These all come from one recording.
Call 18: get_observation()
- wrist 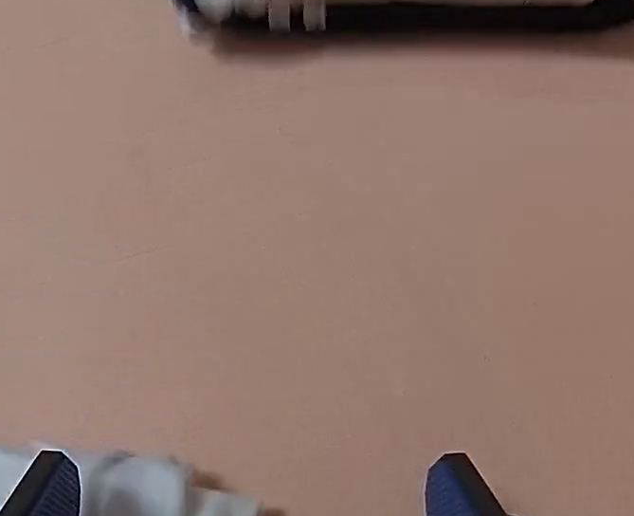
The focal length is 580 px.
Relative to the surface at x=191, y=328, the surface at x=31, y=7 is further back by 17.8 centimeters.
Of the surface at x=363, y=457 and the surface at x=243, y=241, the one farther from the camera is the surface at x=243, y=241.
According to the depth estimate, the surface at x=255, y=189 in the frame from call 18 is 22.3 centimeters from the camera.
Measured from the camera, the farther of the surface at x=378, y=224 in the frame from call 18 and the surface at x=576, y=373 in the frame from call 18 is the surface at x=378, y=224 in the frame from call 18.
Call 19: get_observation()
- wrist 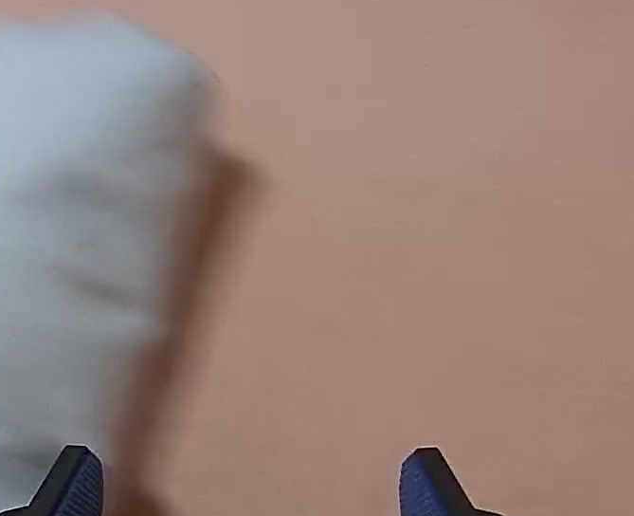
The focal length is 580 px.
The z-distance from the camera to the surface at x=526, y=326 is 16.0 centimeters.
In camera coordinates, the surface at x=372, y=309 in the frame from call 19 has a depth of 16.3 centimeters.
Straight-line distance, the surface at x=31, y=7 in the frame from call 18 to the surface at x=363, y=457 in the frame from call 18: 39.1 centimeters.
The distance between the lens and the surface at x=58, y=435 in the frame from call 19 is 12.1 centimeters.
